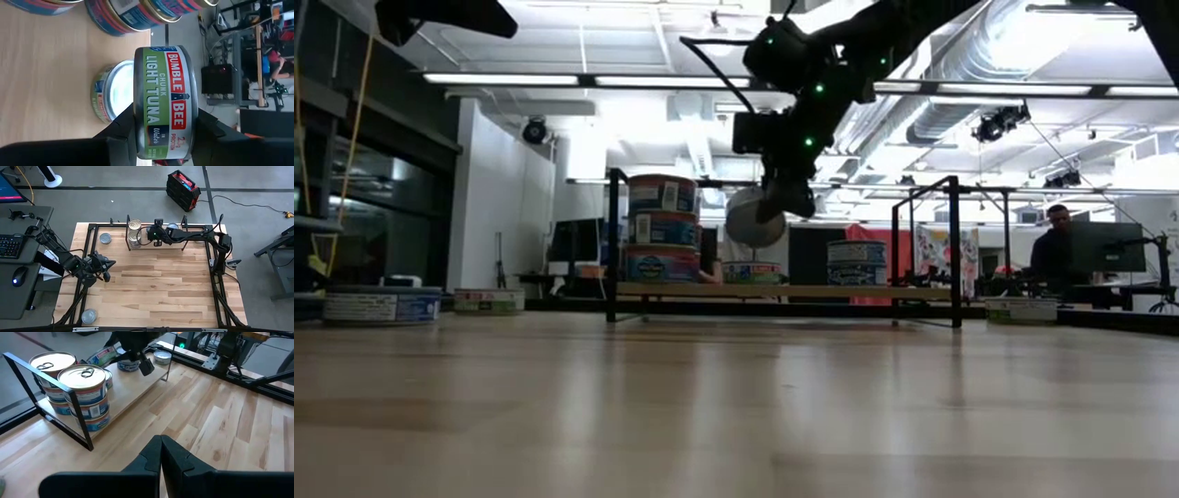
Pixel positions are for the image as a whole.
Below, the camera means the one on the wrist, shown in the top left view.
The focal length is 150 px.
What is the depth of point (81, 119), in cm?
17.0
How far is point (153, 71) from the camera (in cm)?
8.4
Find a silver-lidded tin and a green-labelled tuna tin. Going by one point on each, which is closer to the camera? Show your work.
Silver-lidded tin: pixel (112, 99), depth ≈ 16.2 cm
Green-labelled tuna tin: pixel (164, 92), depth ≈ 8.0 cm
Comparison: 8.0 < 16.2
Closer: green-labelled tuna tin
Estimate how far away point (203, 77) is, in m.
2.498
